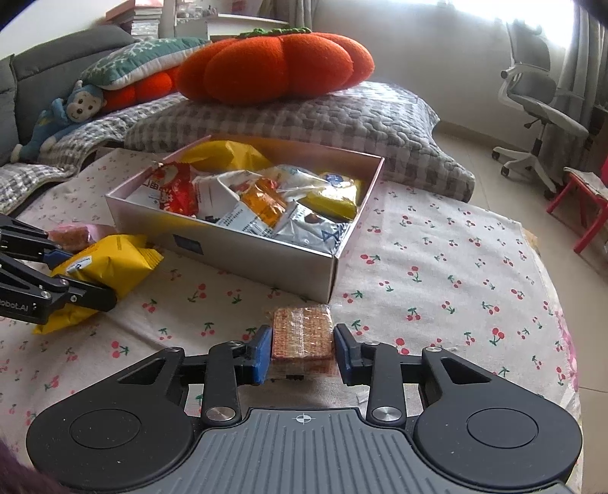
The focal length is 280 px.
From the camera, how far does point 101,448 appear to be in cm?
3.7

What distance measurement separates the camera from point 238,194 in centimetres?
25.3

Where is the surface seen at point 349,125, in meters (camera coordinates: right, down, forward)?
(0.063, -0.195, 0.365)

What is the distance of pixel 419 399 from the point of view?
0.482 ft

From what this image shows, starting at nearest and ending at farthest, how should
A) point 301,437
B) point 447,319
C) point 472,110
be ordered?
point 301,437, point 447,319, point 472,110

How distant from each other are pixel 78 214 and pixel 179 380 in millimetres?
385

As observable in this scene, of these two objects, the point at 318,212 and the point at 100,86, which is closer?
the point at 318,212

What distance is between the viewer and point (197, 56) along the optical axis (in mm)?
375

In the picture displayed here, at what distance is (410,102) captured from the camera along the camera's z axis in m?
0.533

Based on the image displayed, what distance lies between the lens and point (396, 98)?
1.771 feet

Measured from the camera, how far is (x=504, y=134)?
1.579 meters

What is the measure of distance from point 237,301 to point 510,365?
0.213 m

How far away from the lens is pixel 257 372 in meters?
0.089

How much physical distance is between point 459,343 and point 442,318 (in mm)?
25

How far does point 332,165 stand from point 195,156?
0.533 ft

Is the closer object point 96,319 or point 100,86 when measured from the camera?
point 96,319

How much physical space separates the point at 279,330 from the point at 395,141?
321mm

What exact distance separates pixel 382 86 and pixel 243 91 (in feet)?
1.630

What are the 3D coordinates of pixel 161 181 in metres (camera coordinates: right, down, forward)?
(-0.127, -0.073, 0.222)

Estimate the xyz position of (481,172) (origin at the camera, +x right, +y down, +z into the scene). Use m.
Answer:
(0.966, -0.491, 1.276)

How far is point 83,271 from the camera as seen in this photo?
15.6cm

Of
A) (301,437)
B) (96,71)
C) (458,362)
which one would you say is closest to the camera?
(301,437)

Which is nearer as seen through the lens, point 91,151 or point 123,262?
point 123,262
